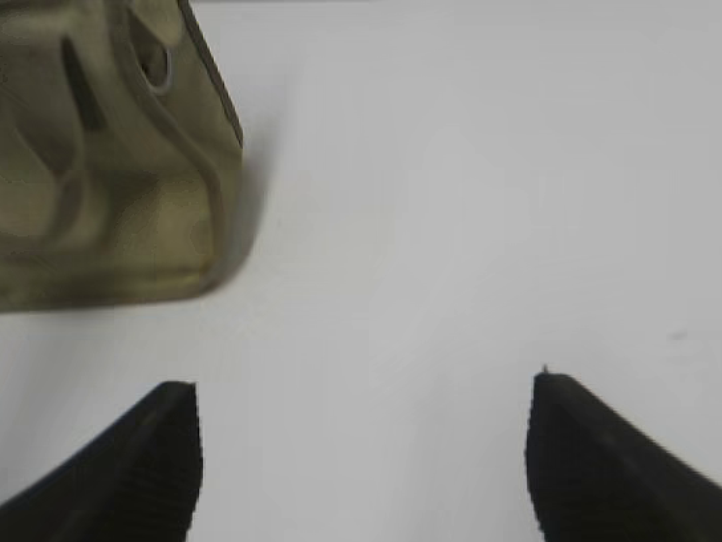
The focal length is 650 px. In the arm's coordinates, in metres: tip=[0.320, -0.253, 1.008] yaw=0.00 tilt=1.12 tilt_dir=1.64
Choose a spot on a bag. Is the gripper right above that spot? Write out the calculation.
Bag: pixel (77, 160)
Where the gripper would land: below the picture
Gap right in the picture ≈ -0.184 m
Gap up in the picture ≈ 0.256 m
Picture right, in the arm's axes = (cos(yaw), sin(yaw)) = (cos(0.00), sin(0.00)) = (1.000, 0.000)
Picture up, in the arm's axes = (-sin(yaw), cos(yaw)) = (0.000, 1.000)
Move = gap right × picture right + gap up × picture up = -0.184 × (1.000, 0.000) + 0.256 × (0.000, 1.000) = (-0.184, 0.256) m
Target = tip + move = (0.320, -0.253) + (-0.184, 0.256) = (0.136, 0.003) m
Distance to move = √((-0.184)² + 0.256²) = 0.315 m
Lined up (within 0.02 m)? 0.315 ≥ 0.02, so no
